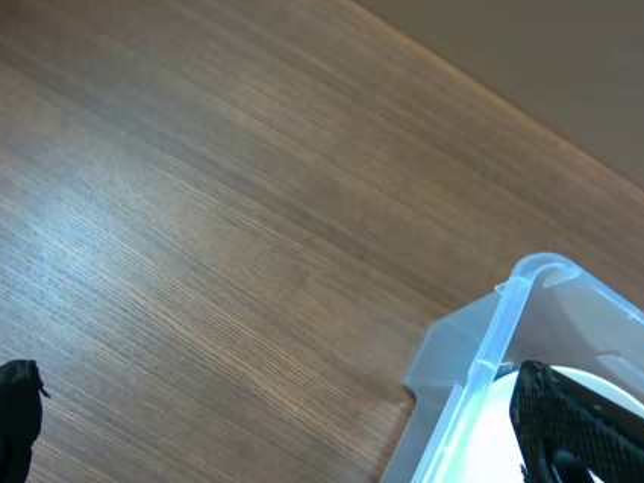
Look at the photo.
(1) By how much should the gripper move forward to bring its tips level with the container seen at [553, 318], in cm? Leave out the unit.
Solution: 19.3
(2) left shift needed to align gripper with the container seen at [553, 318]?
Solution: no
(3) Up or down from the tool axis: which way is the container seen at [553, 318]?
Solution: down
